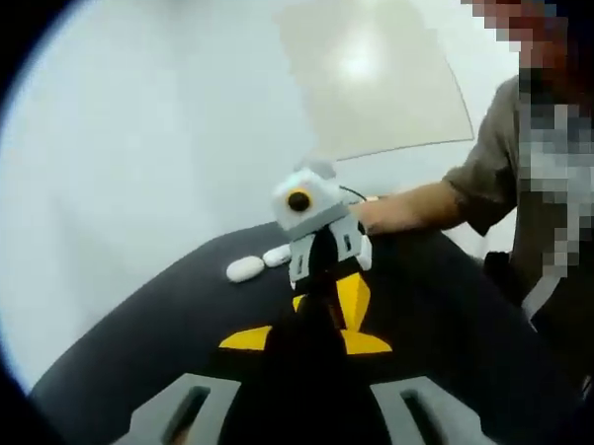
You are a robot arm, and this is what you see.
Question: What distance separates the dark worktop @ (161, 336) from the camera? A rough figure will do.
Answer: 8 in

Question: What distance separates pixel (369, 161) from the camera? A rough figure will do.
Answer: 26 in

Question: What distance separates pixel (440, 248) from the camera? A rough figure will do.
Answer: 9 in

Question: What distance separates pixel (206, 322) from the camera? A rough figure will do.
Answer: 9 in

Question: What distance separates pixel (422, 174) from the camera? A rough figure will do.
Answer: 24 in

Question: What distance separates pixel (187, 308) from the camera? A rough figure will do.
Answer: 11 in

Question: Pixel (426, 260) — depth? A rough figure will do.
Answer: 8 in

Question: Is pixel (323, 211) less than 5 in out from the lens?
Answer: no

